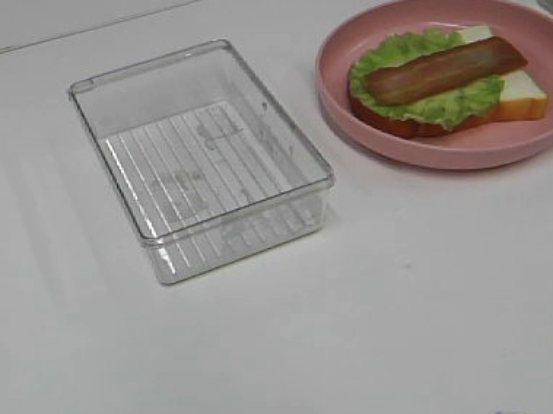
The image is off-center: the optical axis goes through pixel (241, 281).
> Tell me the coordinates of the bread slice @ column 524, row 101 in the camera's frame of reference, where the axes are x right, y down, z forward, in inches.
(8.4, -5.3, 21.4)
> pos of the lettuce leaf relative to cam, x right, y down, z forward, in inches
(6.1, -5.0, 21.1)
> Provide the 3D position vector of the brown-red bacon strip in the camera's frame, axes x right, y down, z forward, in inches.
(5.8, -6.3, 21.8)
